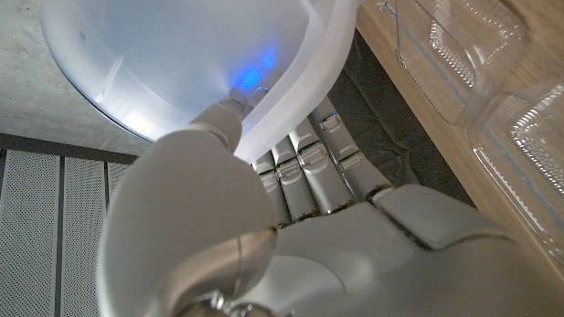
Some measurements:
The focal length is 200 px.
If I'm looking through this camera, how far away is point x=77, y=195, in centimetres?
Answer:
110.5
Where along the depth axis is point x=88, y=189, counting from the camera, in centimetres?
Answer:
115.8
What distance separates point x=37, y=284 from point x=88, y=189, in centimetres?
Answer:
46.0
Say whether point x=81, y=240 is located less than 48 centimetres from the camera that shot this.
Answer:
no
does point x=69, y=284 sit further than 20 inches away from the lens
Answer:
yes
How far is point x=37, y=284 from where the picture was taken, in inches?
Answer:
33.4
